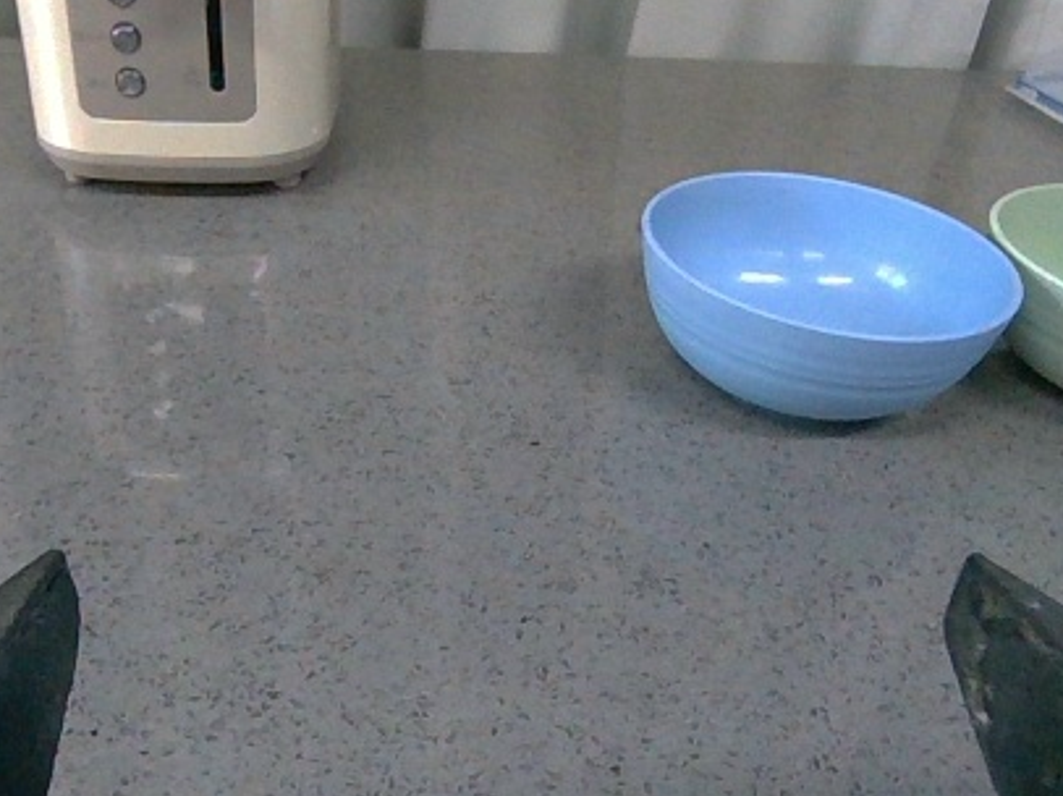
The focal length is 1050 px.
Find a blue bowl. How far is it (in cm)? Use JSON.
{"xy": [820, 297], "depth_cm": 43.9}
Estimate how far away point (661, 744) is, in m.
0.264
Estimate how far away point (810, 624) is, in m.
0.301
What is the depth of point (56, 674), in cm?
9.5
